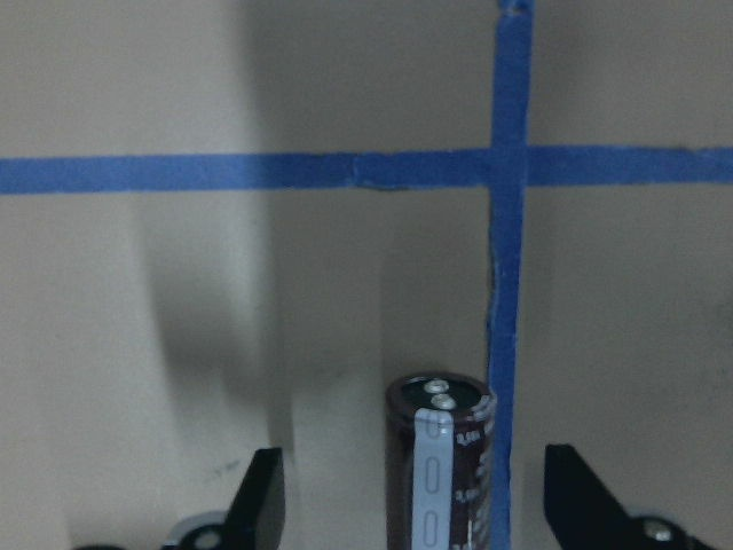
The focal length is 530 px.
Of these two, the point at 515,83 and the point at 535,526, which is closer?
the point at 515,83

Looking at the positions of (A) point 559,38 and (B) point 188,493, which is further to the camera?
(B) point 188,493

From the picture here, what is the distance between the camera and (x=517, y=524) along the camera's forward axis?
0.177 metres

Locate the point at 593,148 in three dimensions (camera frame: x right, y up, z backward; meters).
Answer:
(0.063, 0.035, -0.149)

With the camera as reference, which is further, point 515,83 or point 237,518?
point 515,83

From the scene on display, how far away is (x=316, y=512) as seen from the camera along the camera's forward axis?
6.84 inches

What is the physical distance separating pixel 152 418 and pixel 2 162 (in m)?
0.086

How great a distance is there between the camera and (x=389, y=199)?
0.496 ft

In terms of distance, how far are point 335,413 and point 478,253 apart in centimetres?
6.6

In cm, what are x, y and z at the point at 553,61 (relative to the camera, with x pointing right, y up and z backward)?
(4.9, 5.8, -14.4)

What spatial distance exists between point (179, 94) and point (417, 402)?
0.351ft

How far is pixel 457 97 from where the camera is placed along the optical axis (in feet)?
0.477

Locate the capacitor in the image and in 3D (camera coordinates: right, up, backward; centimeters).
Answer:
(441, 460), at (1.9, -5.0, -14.2)

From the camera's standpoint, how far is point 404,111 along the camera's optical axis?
146 mm

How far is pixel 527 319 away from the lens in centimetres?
16.0

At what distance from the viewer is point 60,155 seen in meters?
0.147

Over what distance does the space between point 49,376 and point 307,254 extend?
0.088 meters

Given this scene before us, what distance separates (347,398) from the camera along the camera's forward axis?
165 mm
